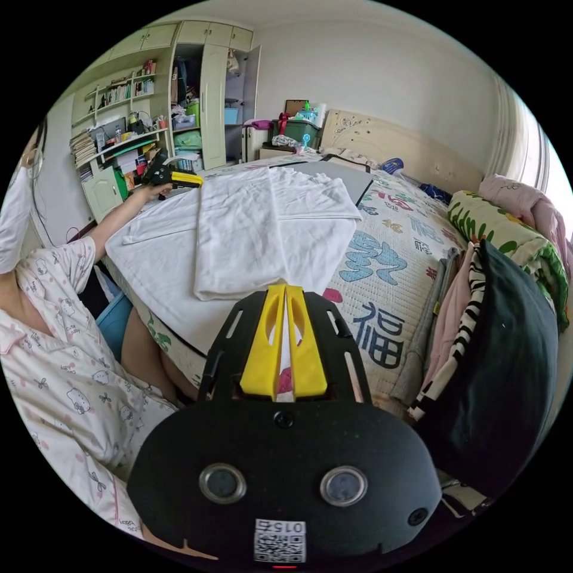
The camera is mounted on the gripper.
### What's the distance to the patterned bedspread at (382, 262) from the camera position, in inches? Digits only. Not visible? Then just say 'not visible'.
27

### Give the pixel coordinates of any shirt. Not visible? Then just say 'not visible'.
(262, 227)

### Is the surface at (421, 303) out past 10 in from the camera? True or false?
True

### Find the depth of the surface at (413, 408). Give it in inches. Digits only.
10

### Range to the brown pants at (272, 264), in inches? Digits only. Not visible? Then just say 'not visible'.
not visible

